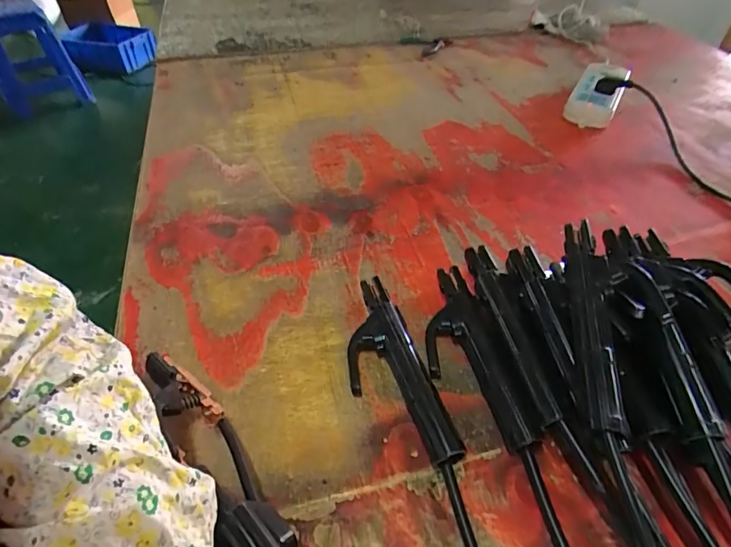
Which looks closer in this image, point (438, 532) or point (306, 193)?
point (438, 532)

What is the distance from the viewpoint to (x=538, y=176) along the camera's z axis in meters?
0.62

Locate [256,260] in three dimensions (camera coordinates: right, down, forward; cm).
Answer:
(-12.6, -1.5, 50.2)

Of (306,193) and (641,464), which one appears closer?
(641,464)

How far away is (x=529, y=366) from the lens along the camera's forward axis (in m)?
0.37

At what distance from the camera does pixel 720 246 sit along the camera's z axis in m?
0.53

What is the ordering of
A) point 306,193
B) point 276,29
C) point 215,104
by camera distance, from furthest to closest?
point 276,29
point 215,104
point 306,193

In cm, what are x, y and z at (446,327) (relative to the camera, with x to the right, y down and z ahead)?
(8.0, 5.4, 42.8)

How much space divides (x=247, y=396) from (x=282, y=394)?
3.1 cm

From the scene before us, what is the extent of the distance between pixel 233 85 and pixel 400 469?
0.70 metres

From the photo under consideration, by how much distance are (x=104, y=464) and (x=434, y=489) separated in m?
0.23

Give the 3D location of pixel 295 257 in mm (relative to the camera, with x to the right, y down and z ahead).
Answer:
(-81, -19, 502)

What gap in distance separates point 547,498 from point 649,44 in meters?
0.99

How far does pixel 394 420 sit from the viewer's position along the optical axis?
14.86 inches

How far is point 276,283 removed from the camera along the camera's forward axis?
478 millimetres

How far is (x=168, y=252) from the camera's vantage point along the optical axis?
51.0cm

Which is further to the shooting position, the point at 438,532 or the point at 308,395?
the point at 308,395

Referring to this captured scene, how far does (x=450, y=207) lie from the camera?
22.42 inches

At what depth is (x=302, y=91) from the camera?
842mm

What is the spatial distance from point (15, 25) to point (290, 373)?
106.22 inches

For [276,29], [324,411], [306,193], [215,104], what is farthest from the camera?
[276,29]

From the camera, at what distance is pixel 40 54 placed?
7.170 ft

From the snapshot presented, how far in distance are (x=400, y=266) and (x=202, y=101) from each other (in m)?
0.53
